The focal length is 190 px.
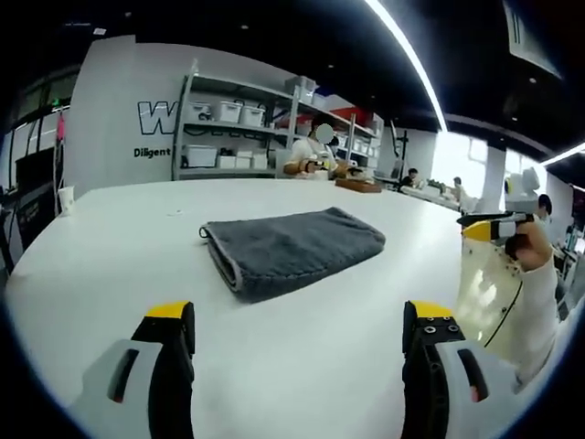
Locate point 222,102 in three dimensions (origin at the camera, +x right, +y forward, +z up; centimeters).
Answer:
(-81.5, 176.2, 129.4)

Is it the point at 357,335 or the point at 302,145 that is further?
the point at 302,145

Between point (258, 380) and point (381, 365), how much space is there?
11.4cm

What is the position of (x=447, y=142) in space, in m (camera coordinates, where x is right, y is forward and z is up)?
(4.659, 4.233, 2.366)

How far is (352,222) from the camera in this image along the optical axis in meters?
0.442

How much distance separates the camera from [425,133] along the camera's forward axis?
15.600ft

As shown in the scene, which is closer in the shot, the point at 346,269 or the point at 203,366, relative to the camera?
the point at 203,366

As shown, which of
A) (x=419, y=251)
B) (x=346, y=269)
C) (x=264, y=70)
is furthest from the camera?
(x=264, y=70)

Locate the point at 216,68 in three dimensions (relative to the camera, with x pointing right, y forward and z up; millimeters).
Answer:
(-1172, 2020, 2222)

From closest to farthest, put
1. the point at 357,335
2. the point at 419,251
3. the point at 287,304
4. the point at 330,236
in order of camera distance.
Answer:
the point at 357,335 → the point at 287,304 → the point at 330,236 → the point at 419,251

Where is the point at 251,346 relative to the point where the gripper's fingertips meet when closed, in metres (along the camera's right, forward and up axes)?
(-0.038, 0.024, -0.067)

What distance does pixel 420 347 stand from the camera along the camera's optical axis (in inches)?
2.39

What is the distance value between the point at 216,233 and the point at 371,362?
28.6 cm

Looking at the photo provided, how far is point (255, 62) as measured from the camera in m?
2.367

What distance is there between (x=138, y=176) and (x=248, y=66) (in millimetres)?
2338

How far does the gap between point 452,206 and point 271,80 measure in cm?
369.5

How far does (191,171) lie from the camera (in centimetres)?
192.8

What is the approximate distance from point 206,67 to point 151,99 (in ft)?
3.010

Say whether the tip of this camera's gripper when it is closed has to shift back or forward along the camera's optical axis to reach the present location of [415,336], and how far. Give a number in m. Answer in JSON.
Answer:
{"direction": "back", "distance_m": 0.056}

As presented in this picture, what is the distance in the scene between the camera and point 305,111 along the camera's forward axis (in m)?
2.985

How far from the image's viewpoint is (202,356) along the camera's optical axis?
0.124 metres

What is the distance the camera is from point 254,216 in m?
0.505

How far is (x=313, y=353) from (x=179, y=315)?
127 millimetres

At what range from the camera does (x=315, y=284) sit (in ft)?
0.846

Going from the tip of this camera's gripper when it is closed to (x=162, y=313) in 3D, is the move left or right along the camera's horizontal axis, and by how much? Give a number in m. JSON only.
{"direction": "left", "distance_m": 0.073}

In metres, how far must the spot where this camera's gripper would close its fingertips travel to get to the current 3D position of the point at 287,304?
0.103

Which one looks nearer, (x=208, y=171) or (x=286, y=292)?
(x=286, y=292)
